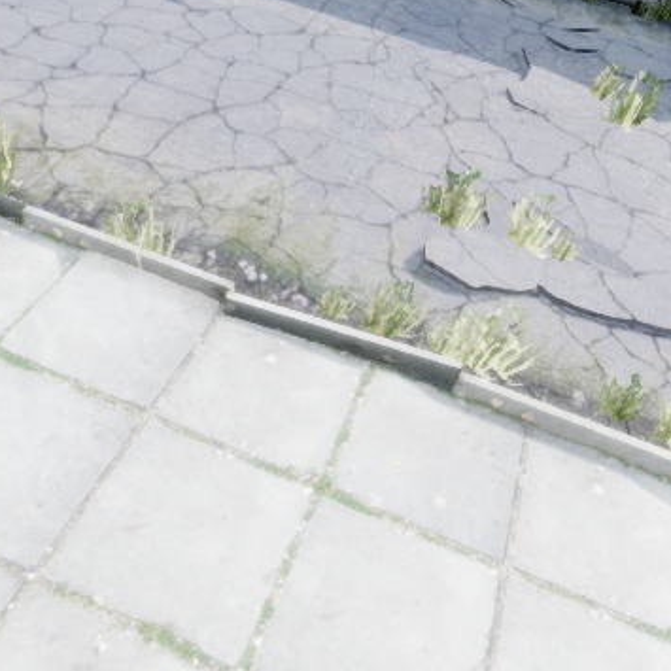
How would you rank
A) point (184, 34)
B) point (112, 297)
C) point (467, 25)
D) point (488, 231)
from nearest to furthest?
point (112, 297), point (488, 231), point (184, 34), point (467, 25)

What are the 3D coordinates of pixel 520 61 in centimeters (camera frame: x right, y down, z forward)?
(214, -319, 781)

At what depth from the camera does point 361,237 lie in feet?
15.4

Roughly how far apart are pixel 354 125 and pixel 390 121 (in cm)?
40

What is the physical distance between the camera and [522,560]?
3.04 meters

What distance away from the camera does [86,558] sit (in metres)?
2.55

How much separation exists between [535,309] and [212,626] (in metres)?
3.16

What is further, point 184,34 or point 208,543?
point 184,34

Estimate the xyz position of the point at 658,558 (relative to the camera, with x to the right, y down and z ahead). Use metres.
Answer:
(1.68, 1.18, 3.23)

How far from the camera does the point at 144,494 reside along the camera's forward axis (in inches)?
112

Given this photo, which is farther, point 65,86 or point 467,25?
point 467,25

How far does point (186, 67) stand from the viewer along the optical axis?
6.08m

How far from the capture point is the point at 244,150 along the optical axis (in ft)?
17.1

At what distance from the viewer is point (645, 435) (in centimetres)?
385

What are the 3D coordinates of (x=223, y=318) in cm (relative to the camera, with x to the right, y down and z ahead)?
(-72, -9, 380)

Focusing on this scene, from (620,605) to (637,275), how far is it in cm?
291

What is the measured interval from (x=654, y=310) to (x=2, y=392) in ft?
14.5

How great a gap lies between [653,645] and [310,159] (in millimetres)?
4202

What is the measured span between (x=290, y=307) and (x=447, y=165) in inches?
98.8

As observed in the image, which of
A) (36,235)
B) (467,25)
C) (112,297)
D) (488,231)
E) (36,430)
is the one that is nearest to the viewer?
(36,430)

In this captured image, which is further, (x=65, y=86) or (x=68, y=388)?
(x=65, y=86)

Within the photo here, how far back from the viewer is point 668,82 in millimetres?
8022

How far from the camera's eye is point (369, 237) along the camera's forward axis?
15.5ft
